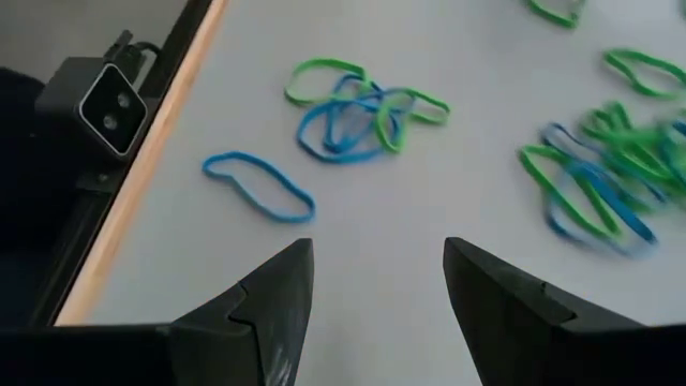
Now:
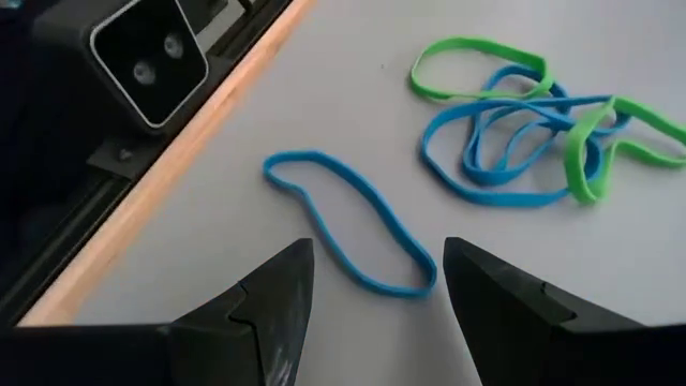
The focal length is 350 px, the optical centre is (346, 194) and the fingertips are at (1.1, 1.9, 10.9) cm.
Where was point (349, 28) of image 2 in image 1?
[239, 59]
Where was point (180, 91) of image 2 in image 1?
[133, 128]
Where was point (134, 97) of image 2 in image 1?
[108, 138]
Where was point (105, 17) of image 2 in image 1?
[85, 93]
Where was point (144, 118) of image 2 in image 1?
[116, 151]
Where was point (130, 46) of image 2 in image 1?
[99, 107]
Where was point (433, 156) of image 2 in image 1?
[306, 140]
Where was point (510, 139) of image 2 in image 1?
[352, 121]
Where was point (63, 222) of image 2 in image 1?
[73, 232]
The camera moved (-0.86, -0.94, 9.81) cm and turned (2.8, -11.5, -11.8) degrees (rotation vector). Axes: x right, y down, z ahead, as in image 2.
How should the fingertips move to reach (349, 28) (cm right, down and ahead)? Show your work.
Match in image 1: (239, 59)
Lens distortion: small
With the camera's turn undone = (239, 59) rotated by (-2.8, 11.5, 11.8) degrees = (339, 71)
Parallax in y = 71 − 28 = 43 px
Pixels from centre = 71 − 194 = -123 px
Depth = (focal length × move down − pixels from centre × move ahead) ÷ parallax = (350 × (-0.94) − (-123) × 9.81) ÷ 43 = (-329 − (-1206.63)) ÷ 43 = 877.63 ÷ 43 = 20.4 cm
Right of the camera = (x − centre x) × depth ÷ focal length = (349 − 346) × 20.4 ÷ 350 = 0.2 cm
Down from the camera = (y − centre y) × depth ÷ focal length = (28 − 194) × 20.4 ÷ 350 = -9.7 cm
Offset = (right, down, depth) − fingertips = (0.2, -9.7, 20.4) − (1.1, 1.9, 10.9) = (-0.9, -11.6, 9.5) cm
Would the fingertips close on that exact spot? no
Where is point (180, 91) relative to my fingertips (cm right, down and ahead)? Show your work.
Match in image 1: (133, 128)
Lens distortion: small
With the camera's turn undone = (133, 128) rotated by (-2.8, 11.5, 11.8) degrees = (235, 119)
Parallax in x = 235 − 180 = 55 px
Pixels from centre = 235 − 346 = -111 px
Depth = (focal length × move right − pixels from centre × move ahead) ÷ parallax = (350 × (-0.86) − (-111) × 9.81) ÷ 55 = (-301 − (-1088.91)) ÷ 55 = 787.91 ÷ 55 = 14.3 cm
Right of the camera = (x − centre x) × depth ÷ focal length = (180 − 346) × 14.3 ÷ 350 = -6.8 cm
Down from the camera = (y − centre y) × depth ÷ focal length = (91 − 194) × 14.3 ÷ 350 = -4.2 cm
Offset = (right, down, depth) − fingertips = (-6.8, -4.2, 14.3) − (1.1, 1.9, 10.9) = (-7.9, -6.1, 3.4) cm
Would the fingertips close on that exact spot? no
